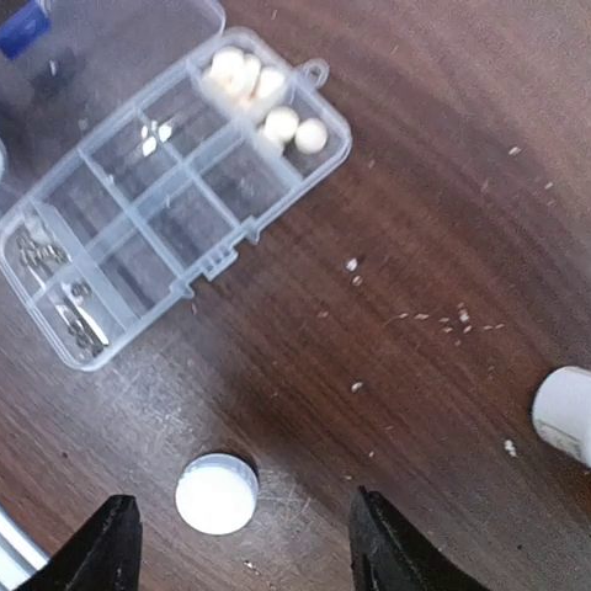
Prompt: If the camera image were flipped horizontally, on which side of the small white bottle located at [580, 403] would the hinged lid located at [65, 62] appear, right or left?
Response: Right.

Prompt: For 'the gripper does not have the hinged lid on its ___ side' to be accurate in the camera view, which word goes in the blank, left or right?
Response: Right.

